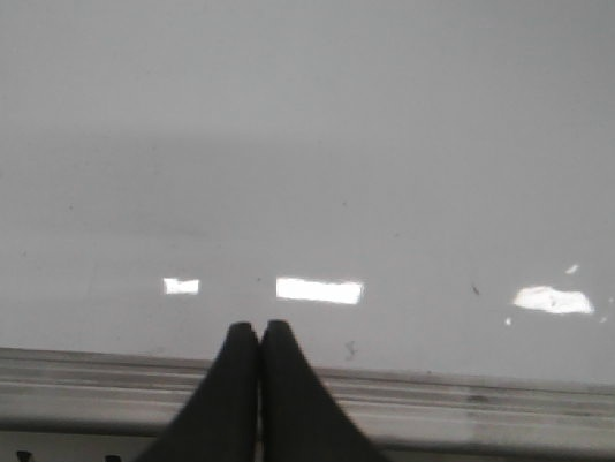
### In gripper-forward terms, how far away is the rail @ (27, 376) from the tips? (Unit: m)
About 0.032 meters

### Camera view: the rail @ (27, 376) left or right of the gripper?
Left

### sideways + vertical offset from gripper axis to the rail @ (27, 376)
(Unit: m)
0.065 meters left / 0.026 meters down

